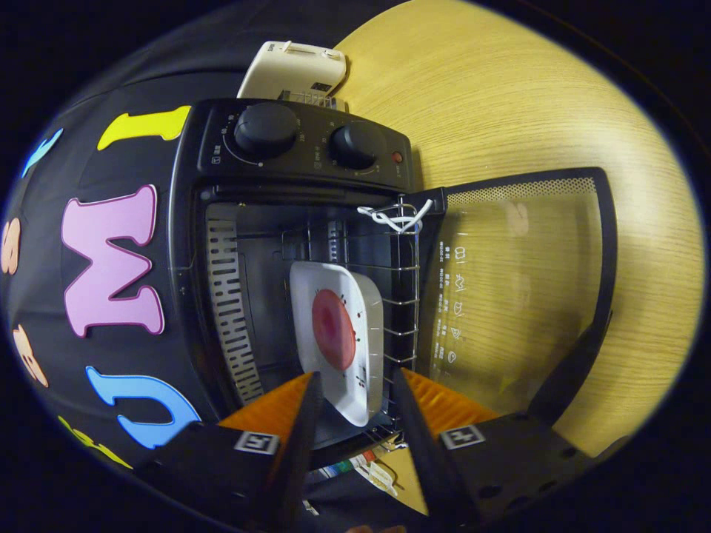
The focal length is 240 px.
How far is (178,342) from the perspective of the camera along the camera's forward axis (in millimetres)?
396

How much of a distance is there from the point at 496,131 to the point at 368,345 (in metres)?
0.204

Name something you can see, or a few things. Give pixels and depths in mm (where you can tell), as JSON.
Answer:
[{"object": "cream-white appliance", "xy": [294, 71]}, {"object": "white square plate", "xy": [312, 277]}, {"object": "black toaster oven", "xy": [298, 160], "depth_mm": 125}, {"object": "wooden table", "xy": [504, 95]}, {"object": "wire rack", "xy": [403, 303]}]

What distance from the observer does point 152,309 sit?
368 millimetres

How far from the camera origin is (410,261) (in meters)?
0.166

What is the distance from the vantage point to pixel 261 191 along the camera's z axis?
0.121 meters

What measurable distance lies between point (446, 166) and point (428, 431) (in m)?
0.211

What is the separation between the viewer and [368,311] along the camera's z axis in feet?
0.456

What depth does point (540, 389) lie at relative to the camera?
0.116 m

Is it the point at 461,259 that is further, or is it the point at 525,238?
the point at 461,259

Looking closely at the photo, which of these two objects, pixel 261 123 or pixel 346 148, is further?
pixel 346 148

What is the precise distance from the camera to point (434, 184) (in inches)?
7.67

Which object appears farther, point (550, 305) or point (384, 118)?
point (384, 118)

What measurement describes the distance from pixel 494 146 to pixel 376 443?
300 mm

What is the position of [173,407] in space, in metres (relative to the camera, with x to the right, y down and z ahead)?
(-0.431, 0.373, 0.347)

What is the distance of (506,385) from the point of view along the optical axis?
0.142 metres

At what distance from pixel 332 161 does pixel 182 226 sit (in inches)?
3.83

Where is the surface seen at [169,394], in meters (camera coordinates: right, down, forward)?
(-0.431, 0.331, 0.351)
